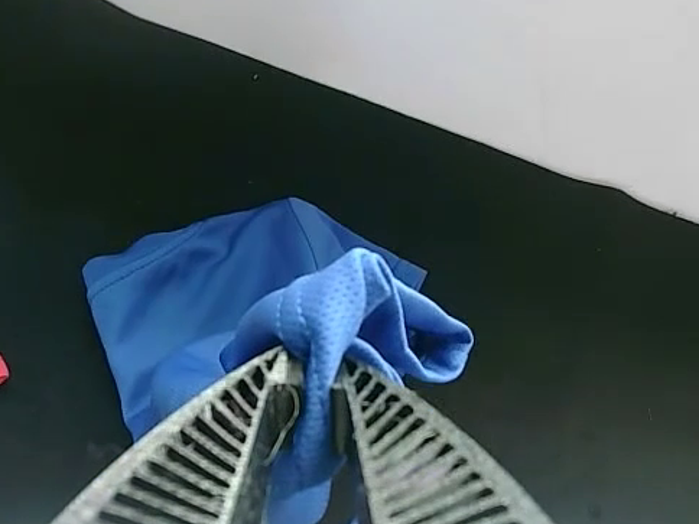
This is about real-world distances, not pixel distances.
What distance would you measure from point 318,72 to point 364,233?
6.65 inches

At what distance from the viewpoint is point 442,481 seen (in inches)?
3.63

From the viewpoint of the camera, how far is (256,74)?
47.6cm

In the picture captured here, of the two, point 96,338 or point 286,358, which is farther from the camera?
point 96,338

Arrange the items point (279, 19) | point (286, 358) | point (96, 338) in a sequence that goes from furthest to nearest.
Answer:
point (279, 19), point (96, 338), point (286, 358)

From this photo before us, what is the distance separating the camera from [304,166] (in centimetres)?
44.6

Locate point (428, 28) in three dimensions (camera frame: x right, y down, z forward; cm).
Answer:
(5.8, -17.1, 47.9)

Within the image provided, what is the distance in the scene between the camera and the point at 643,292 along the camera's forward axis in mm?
437

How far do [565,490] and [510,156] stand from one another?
9.15 inches

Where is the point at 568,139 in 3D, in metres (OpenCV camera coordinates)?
(0.170, -0.095, 0.506)

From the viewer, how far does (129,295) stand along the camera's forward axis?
37.9 cm

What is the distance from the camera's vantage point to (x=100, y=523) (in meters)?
0.083

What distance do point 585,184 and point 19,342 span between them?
0.385m

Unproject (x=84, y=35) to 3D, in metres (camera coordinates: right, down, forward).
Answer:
(-0.188, -0.161, 0.469)

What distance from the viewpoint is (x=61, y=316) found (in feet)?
1.230

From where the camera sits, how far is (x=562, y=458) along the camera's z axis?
37.7 centimetres

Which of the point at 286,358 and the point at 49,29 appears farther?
the point at 49,29

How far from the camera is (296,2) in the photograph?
19.31 inches

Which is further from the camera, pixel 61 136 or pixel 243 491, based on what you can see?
pixel 61 136

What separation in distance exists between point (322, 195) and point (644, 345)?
231 mm

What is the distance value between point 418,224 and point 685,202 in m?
0.224

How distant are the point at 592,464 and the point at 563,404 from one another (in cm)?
3.7

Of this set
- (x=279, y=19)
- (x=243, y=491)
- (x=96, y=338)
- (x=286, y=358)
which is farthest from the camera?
(x=279, y=19)
